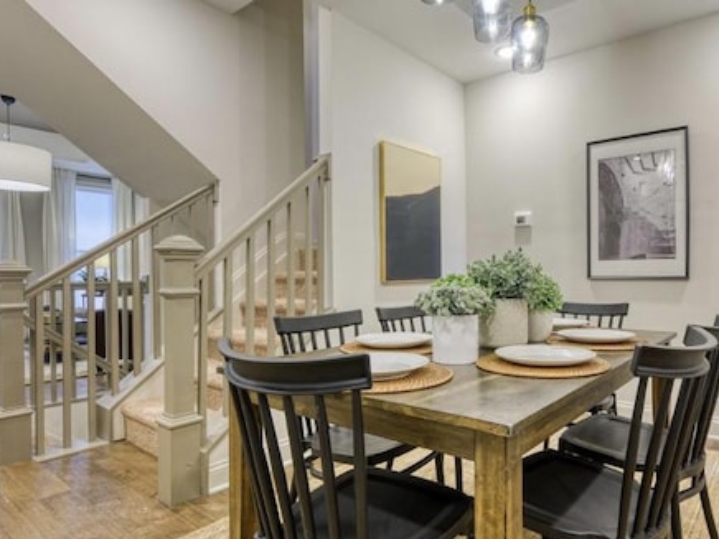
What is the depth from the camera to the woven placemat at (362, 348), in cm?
179.8
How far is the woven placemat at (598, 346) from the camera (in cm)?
185.4
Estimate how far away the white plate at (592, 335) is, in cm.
192.5
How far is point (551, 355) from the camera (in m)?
1.535
